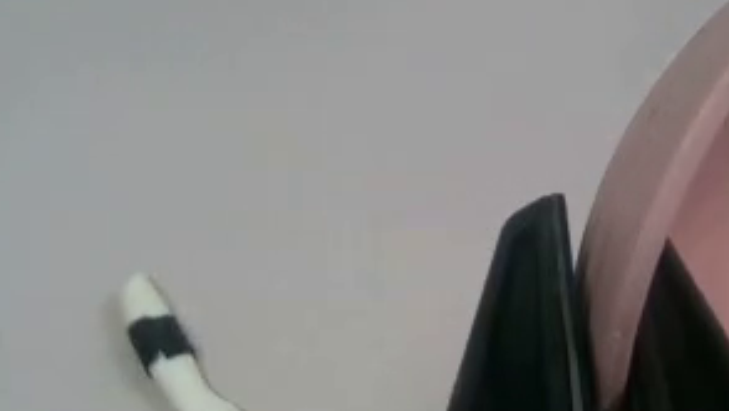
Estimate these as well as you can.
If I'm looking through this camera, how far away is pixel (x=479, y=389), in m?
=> 0.081 m
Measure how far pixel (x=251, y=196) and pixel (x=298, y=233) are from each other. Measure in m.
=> 0.040 m
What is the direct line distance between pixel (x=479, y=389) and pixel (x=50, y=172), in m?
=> 0.461 m
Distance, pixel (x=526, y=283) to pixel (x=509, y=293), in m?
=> 0.003 m
